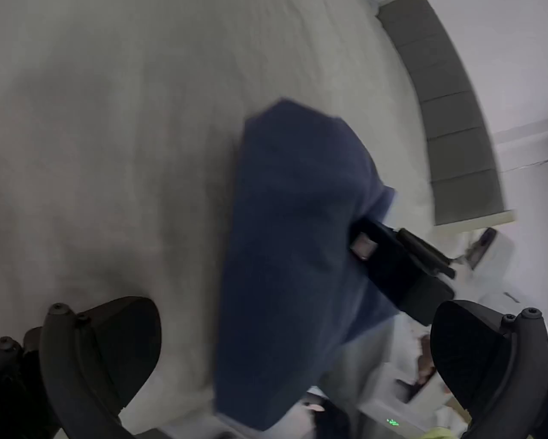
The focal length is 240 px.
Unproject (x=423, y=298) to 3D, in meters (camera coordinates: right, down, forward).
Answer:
(0.097, 0.057, 0.140)

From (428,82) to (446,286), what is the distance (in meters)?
0.961

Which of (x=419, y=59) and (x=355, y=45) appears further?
(x=419, y=59)

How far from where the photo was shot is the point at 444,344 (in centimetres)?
7.0

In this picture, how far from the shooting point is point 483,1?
63.7 centimetres

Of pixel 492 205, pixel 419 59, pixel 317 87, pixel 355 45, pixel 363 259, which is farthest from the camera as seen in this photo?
pixel 419 59

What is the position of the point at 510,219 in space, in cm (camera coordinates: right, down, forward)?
(80.8, 4.1, 57.5)

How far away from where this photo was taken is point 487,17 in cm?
74.8

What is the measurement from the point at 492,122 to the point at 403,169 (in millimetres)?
3829

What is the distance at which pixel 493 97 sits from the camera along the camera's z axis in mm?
1766

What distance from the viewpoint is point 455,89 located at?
660mm

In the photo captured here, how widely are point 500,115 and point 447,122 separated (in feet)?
10.372

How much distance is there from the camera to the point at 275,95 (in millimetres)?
158

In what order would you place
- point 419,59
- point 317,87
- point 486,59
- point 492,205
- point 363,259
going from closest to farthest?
point 363,259
point 317,87
point 492,205
point 419,59
point 486,59

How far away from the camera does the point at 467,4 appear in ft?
2.336

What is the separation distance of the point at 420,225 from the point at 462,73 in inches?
25.87

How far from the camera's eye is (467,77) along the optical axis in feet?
2.046

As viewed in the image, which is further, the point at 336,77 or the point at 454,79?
the point at 454,79

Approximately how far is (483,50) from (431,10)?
3.473ft

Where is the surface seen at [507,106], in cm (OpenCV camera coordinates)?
(303.9, -135.3, 193.0)

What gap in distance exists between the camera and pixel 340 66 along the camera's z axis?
273 mm

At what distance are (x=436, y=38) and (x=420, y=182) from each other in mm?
681

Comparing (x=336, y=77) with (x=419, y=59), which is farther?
(x=419, y=59)
